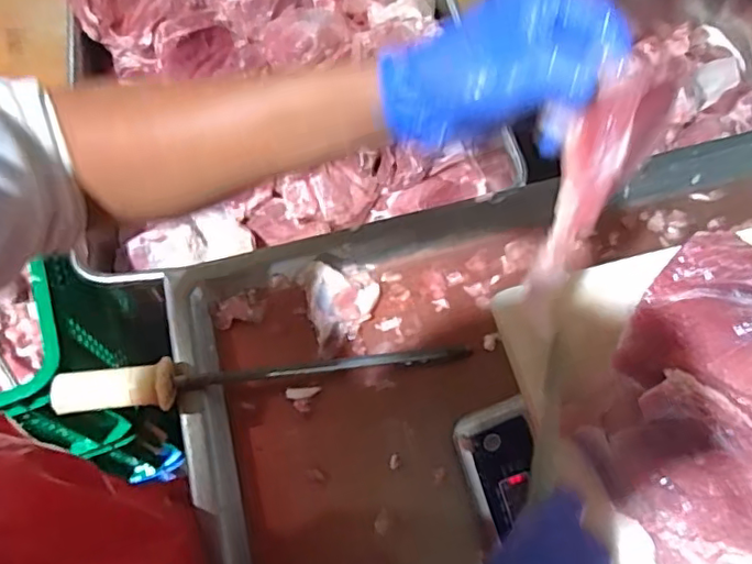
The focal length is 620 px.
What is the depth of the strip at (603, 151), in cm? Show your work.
Edge pixels: (666, 49), (526, 282)
Real size ~ 14.9 cm
Size in the image = sqrt((666 - 526)**2 + (282 - 49)**2) = 272 px
Depth = focal length * real size / size in the image = 620 * 14.9 / 272 = 34.0 cm
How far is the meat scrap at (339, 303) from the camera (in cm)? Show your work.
Edge pixels: (323, 261), (323, 356)
Real size ~ 10.1 cm
Size in the image = 356 - 261 = 95 px
Depth = focal length * real size / size in the image = 620 * 10.1 / 95 = 65.9 cm
